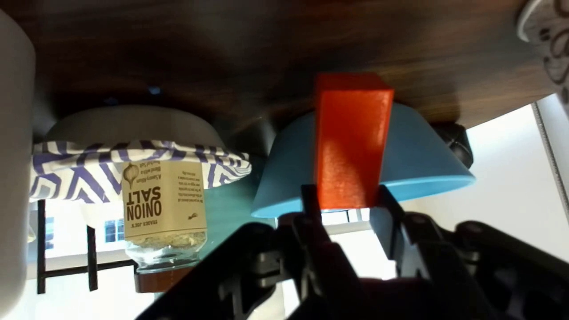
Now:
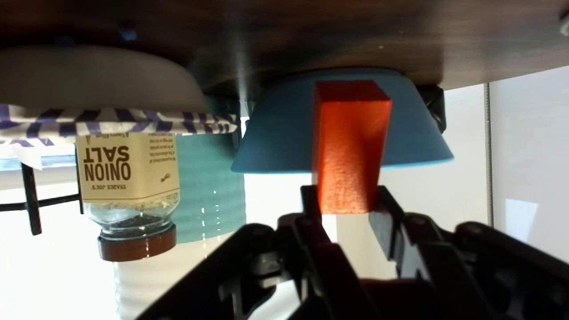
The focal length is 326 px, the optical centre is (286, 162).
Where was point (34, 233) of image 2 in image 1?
[91, 289]
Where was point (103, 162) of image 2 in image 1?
[141, 203]
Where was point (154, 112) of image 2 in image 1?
[170, 142]
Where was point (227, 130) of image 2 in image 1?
[239, 165]
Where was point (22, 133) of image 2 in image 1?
[73, 162]
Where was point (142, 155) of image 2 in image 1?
[170, 193]
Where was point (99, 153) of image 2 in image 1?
[138, 195]
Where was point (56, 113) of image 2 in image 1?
[98, 145]
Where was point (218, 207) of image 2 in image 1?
hidden
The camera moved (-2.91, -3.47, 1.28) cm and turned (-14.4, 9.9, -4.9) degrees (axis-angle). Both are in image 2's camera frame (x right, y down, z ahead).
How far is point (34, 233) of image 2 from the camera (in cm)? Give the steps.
Match in image 1: (91, 289)
Lens distortion: small
Without the rotation = (91, 289) rotated by (14.4, -9.9, 4.9) degrees = (13, 191)
Shift in y = 191 − 233 = -42 px
Pixels from centre = 191 − 162 = 29 px
Depth = (focal length × move down − pixels from centre × move ahead) ÷ shift = (326 × (-3.47) − 29 × 1.28) ÷ (-42) = (-1131.22 − 37.12) ÷ (-42) = -1168.34 ÷ (-42) = 27.8 cm
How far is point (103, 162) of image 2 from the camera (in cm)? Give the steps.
Match in image 1: (141, 203)
Lens distortion: small
Without the rotation = (141, 203) rotated by (14.4, -9.9, 4.9) degrees = (66, 104)
Shift in y = 104 − 162 = -58 px
Pixels from centre = 104 − 162 = -58 px
Depth = (focal length × move down − pixels from centre × move ahead) ÷ shift = (326 × (-3.47) − (-58) × 1.28) ÷ (-58) = (-1131.22 − (-74.24)) ÷ (-58) = -1056.98 ÷ (-58) = 18.2 cm
